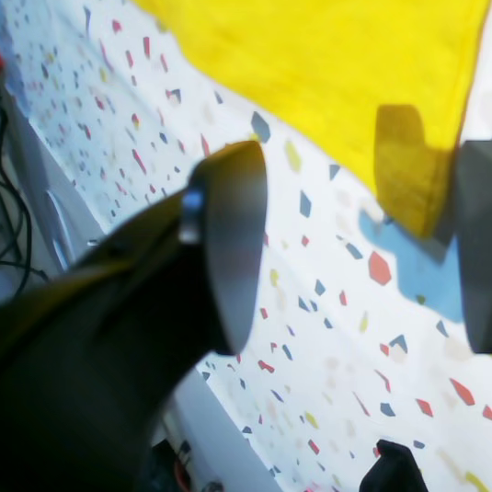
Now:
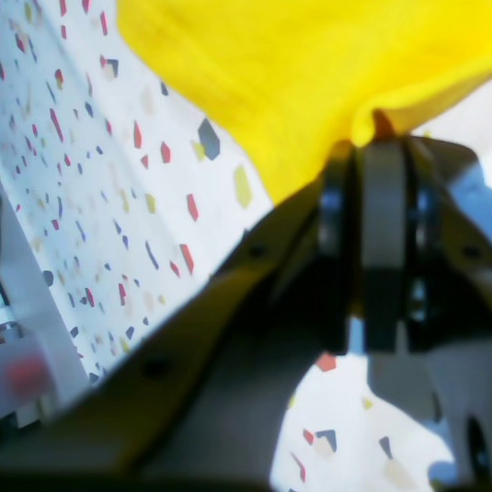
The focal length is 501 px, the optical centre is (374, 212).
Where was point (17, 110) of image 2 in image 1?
[106, 161]
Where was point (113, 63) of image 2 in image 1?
[176, 92]
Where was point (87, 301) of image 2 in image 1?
hidden
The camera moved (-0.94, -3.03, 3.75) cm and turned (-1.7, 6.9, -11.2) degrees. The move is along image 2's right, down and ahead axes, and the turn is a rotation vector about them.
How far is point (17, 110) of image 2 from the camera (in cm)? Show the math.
Same point in image 1: (106, 161)
Lens distortion: small
With the camera's turn undone = (106, 161) rotated by (1.7, -6.9, 11.2) degrees = (40, 80)
Parallax in y = 80 − 110 = -30 px
Pixels from centre = 80 − 212 = -132 px
Depth = (focal length × move down − pixels from centre × move ahead) / parallax = (501 × (-3.03) − (-132) × 3.75) / (-30) = (-1518.03 − (-495)) / (-30) = -1023.03 / (-30) = 34.1 cm
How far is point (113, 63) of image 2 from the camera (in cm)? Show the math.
Same point in image 1: (176, 92)
Lens distortion: small
With the camera's turn undone = (176, 92) rotated by (1.7, -6.9, 11.2) degrees = (132, 24)
Parallax in y = 24 − 63 = -39 px
Pixels from centre = 24 − 212 = -188 px
Depth = (focal length × move down − pixels from centre × move ahead) / parallax = (501 × (-3.03) − (-188) × 3.75) / (-39) = (-1518.03 − (-705)) / (-39) = -813.03 / (-39) = 20.8 cm
